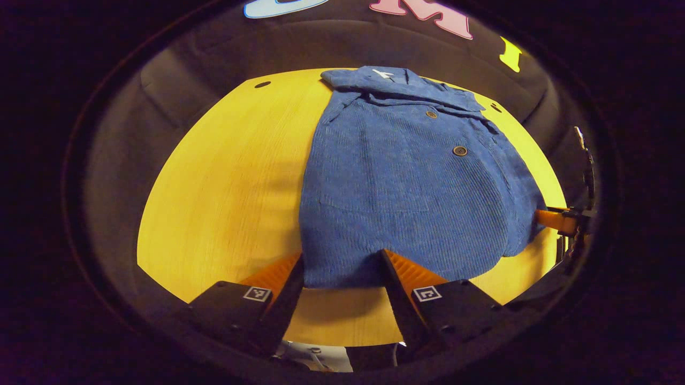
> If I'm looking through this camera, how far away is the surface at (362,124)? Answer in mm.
Roughly 222 mm.
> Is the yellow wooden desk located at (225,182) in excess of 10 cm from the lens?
yes
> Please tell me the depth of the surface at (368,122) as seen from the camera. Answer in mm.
Around 224 mm.
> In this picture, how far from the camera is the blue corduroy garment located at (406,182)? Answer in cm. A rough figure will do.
It's 17 cm away.
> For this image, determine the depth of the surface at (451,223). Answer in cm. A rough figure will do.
Somewhere near 14 cm.
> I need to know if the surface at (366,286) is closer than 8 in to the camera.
yes
